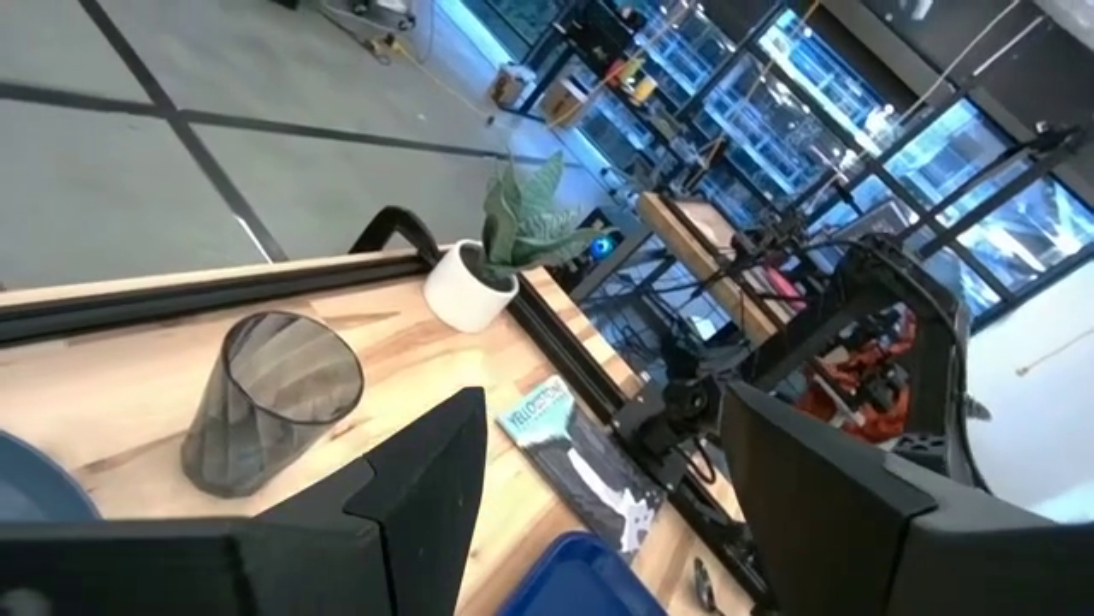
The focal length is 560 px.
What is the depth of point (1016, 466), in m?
4.011
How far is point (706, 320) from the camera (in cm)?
330.2
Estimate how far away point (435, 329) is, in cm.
66.3
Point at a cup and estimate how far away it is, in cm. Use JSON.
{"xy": [286, 379], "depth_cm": 39.1}
